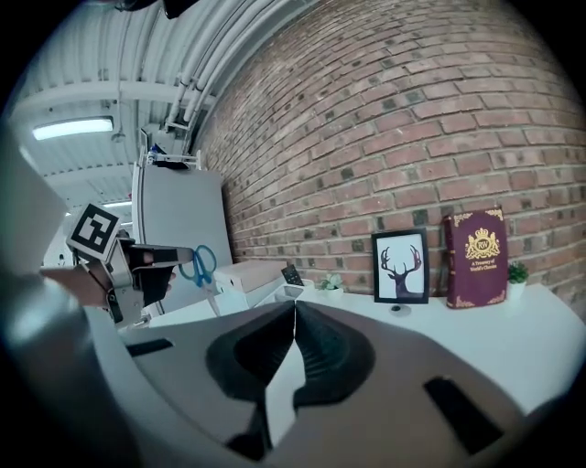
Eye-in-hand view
distance from camera to the spot at pixel 397,125:
28.2 centimeters
deeper of the spot at pixel 167,228 and the spot at pixel 330,197:
The spot at pixel 167,228
the spot at pixel 353,113 distance from viewpoint:
35.2 centimeters
shallower of the spot at pixel 349,203 and the spot at pixel 243,217:
The spot at pixel 349,203
